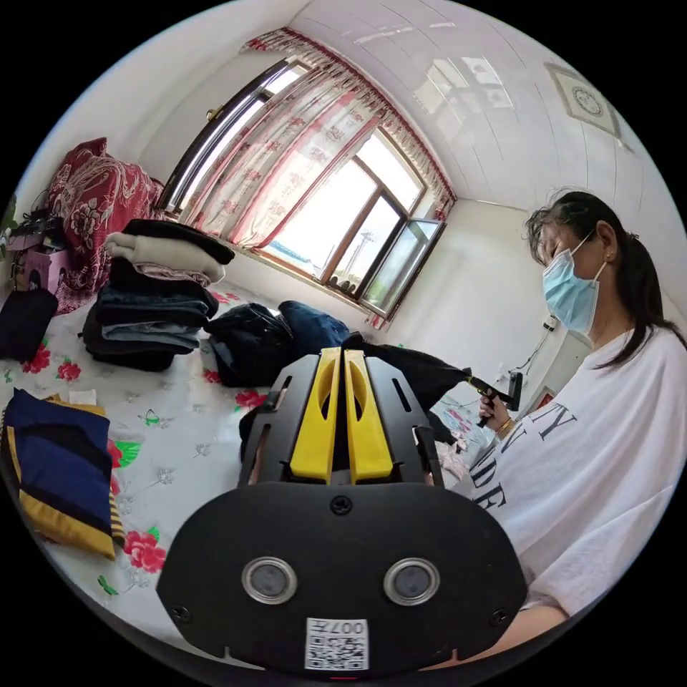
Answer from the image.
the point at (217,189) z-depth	1010 millimetres.
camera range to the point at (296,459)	62 millimetres.
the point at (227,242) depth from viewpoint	1282 millimetres.
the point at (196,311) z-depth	448 millimetres.
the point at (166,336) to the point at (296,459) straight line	555 millimetres.
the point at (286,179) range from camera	1254 millimetres.
